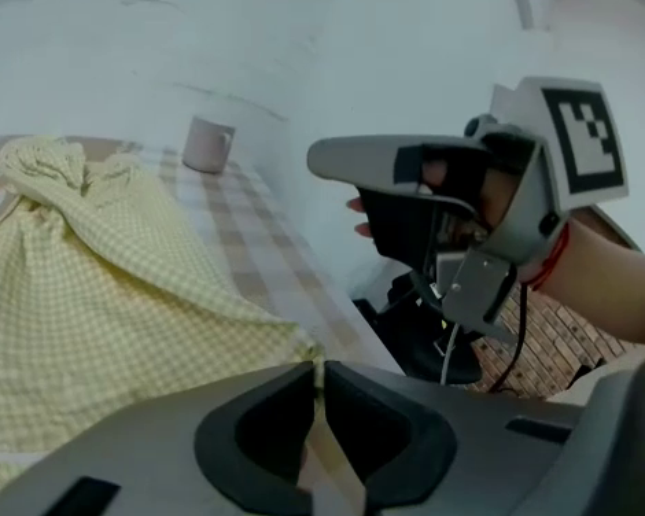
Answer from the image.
**Question:** what is the distance from camera to the spot at (352, 279) minus the distance to the spot at (312, 87)
A: 114.9 cm B: 77.5 cm
**Answer:** B

**Question:** From this vantage point, how far off is the spot at (157, 303)?
A: 11.6 cm B: 24.3 cm
**Answer:** A

**Question:** Please tell me the depth of the spot at (379, 180) as seen from the camera.
A: 20.8 cm B: 10.4 cm C: 14.7 cm D: 7.4 cm
**Answer:** B

